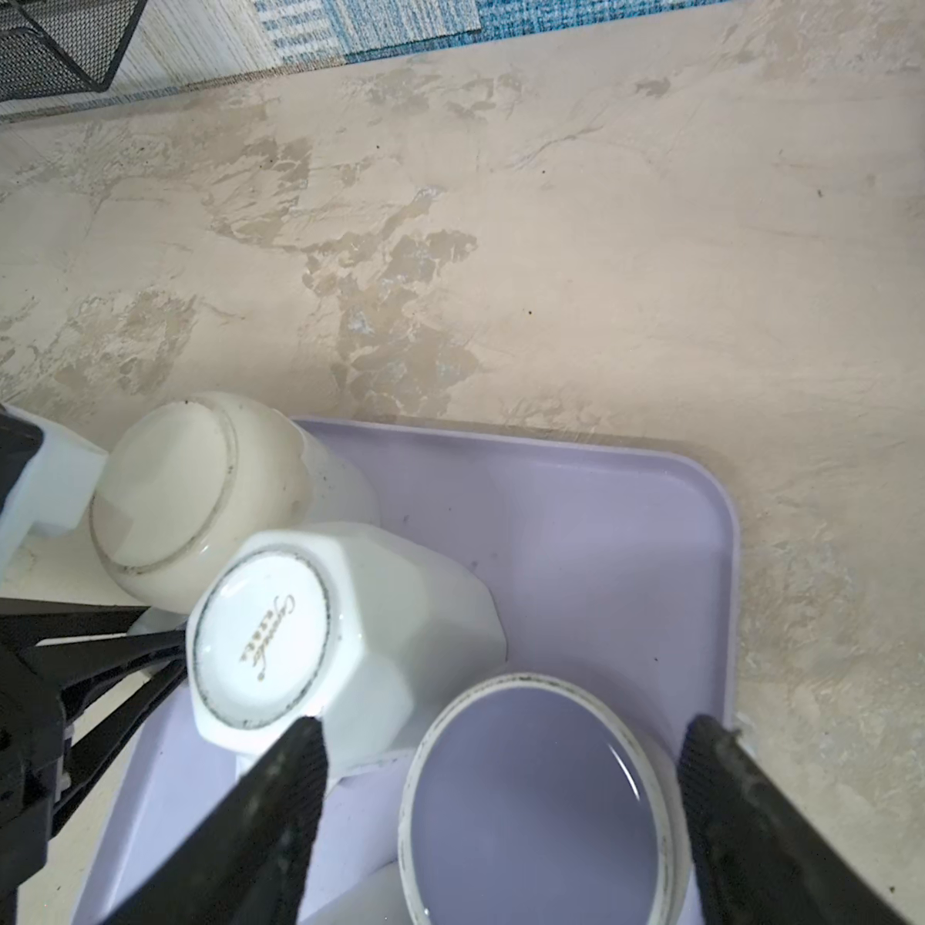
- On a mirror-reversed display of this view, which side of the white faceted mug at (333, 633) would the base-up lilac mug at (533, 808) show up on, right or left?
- left
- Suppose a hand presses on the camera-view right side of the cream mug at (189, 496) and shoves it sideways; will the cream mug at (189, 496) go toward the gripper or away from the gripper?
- away from the gripper
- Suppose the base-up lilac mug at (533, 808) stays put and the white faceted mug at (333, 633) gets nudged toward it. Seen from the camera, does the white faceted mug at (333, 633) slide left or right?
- right
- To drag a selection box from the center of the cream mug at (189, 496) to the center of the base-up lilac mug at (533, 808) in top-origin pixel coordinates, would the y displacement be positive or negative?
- positive
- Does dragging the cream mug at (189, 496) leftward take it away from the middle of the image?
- yes
